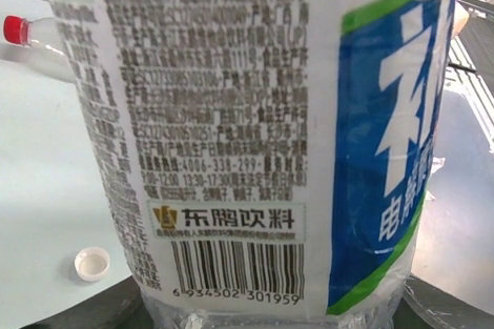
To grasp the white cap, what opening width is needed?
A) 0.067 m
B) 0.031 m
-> B) 0.031 m
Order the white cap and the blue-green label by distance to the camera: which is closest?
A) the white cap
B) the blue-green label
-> B) the blue-green label
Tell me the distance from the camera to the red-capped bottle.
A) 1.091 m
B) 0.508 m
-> B) 0.508 m
